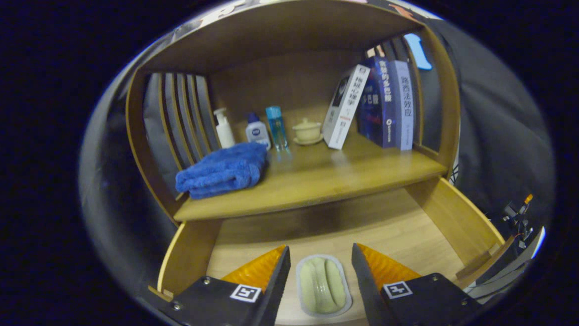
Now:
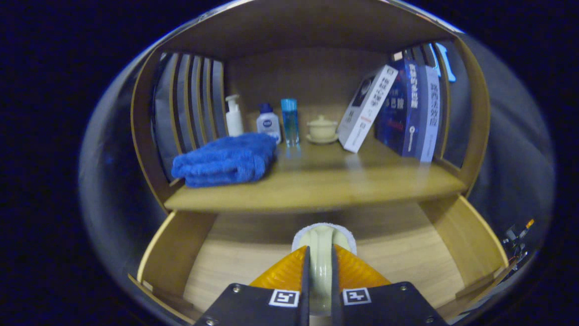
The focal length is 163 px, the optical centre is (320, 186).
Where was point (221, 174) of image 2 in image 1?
[222, 183]
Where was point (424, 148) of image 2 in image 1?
[403, 137]
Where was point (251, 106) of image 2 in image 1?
[238, 117]
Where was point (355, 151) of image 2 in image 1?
[339, 148]
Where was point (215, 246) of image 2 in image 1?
[224, 250]
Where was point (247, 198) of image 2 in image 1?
[248, 201]
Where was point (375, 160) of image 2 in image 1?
[359, 154]
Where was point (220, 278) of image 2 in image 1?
hidden
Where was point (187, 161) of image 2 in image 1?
[189, 175]
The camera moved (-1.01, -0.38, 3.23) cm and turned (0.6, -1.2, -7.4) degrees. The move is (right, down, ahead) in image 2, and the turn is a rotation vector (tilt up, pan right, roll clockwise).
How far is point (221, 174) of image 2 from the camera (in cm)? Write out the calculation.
Match in image 1: (222, 183)
Lens distortion: too large to triangulate
Depth by eye ≈ 21.9 cm
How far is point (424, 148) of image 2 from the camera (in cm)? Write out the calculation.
Match in image 1: (403, 137)
Lens distortion: too large to triangulate
Depth by eye ≈ 28.6 cm
